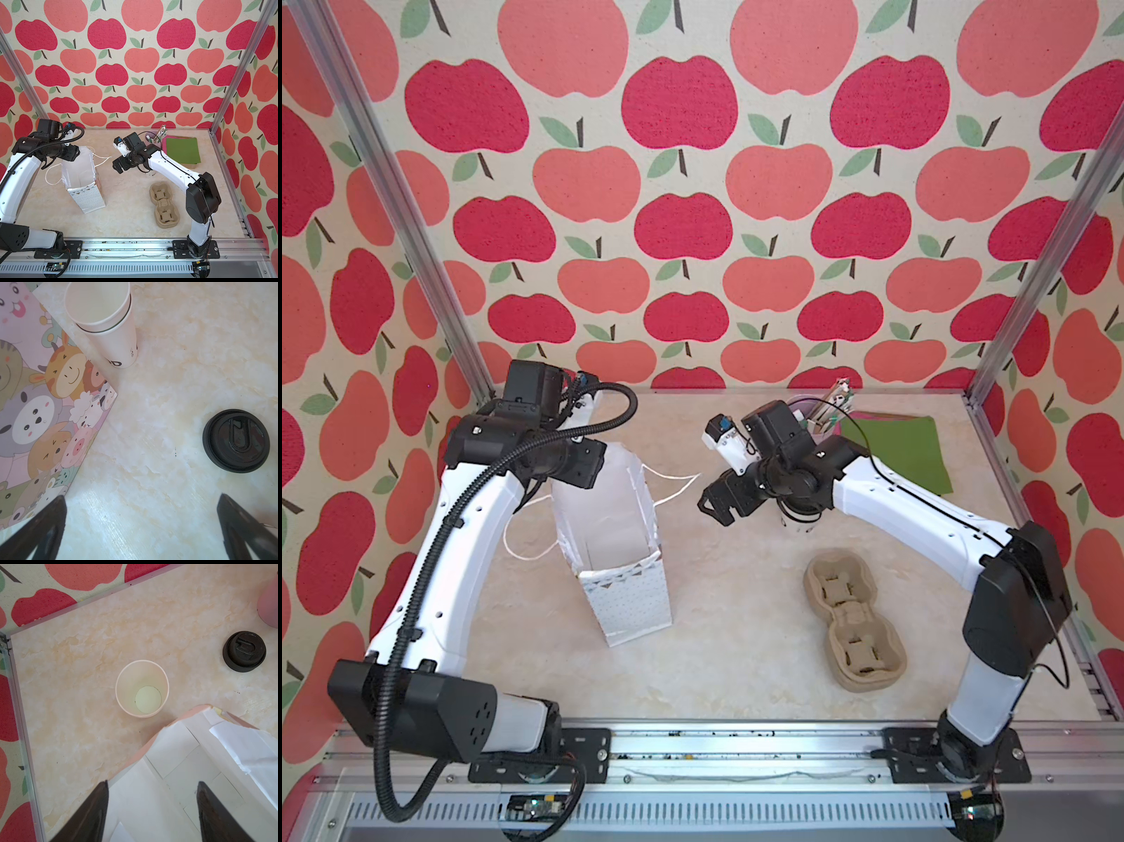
Tell me the distance from the camera to the surface at (142, 680). Report lengths in metres. 0.328 m.
Ranking the surface at (211, 799) and the surface at (21, 694) by distance from the camera, which comes out farther? The surface at (21, 694).
Depth of the surface at (257, 592) from the viewer (metres)? 0.366 m.
The surface at (67, 633) and the surface at (104, 740): which of them is farther from the lens? The surface at (67, 633).
Where along the depth axis is the surface at (4, 823), counting from the camera (metres)? 0.368 m.
